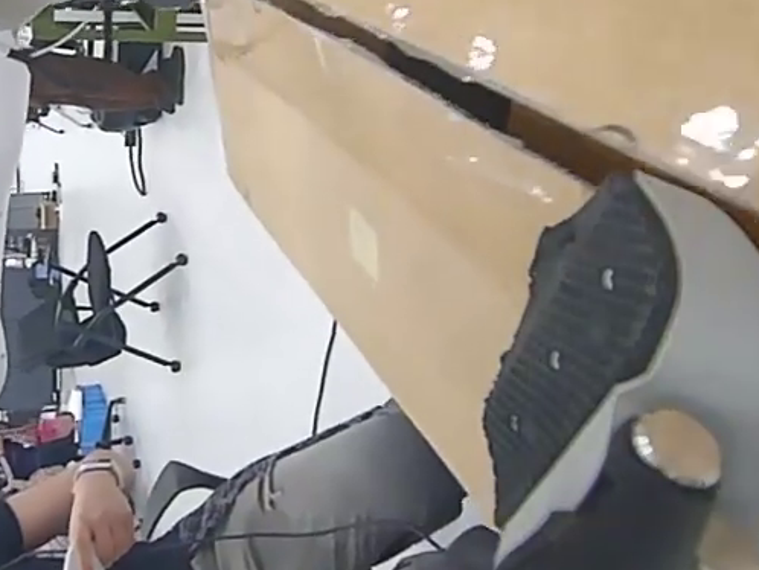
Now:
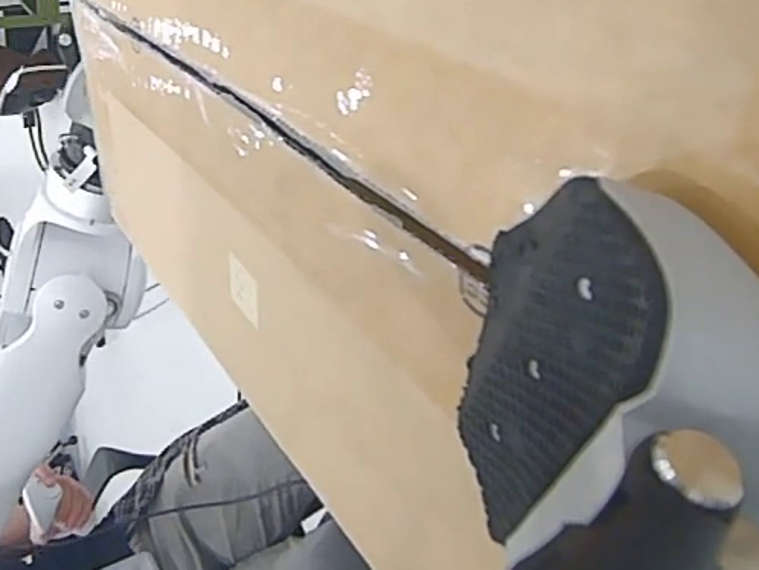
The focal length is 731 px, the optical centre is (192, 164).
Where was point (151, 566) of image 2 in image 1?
out of view
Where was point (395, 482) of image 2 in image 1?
hidden
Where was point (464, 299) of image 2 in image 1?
hidden
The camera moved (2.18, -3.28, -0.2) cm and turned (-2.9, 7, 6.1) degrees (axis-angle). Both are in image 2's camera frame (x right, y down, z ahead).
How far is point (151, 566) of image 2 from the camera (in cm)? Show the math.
Match in image 1: out of view, so can't triangulate
Depth by eye ≈ 100.2 cm
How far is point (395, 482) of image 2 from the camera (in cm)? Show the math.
Match in image 1: hidden, so can't triangulate
Depth by eye ≈ 17.0 cm
